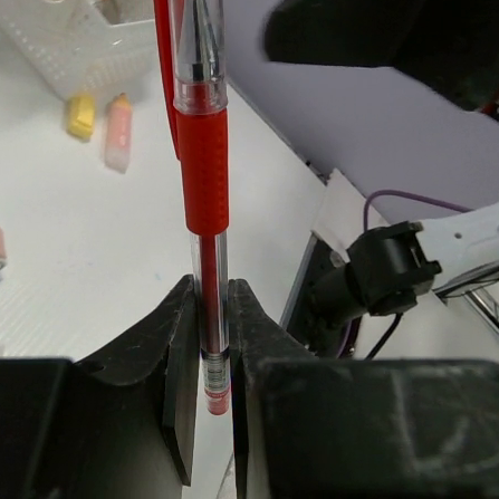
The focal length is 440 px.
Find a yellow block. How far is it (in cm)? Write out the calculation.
Location: (80, 116)
Edge pixels: (66, 117), (95, 117)
Size in pixels = 95 - 66 = 29 px
Real size ≈ 2.7 cm
Depth = focal length * real size / size in pixels = 440 * 2.7 / 29 = 41.0 cm
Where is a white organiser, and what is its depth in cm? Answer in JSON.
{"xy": [61, 41], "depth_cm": 38.5}
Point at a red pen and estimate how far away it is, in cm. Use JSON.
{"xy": [203, 153], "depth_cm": 9.0}
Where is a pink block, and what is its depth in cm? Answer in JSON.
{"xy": [118, 133], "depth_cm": 44.4}
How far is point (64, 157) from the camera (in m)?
0.400
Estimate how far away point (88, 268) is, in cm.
36.4
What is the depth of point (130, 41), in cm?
41.7
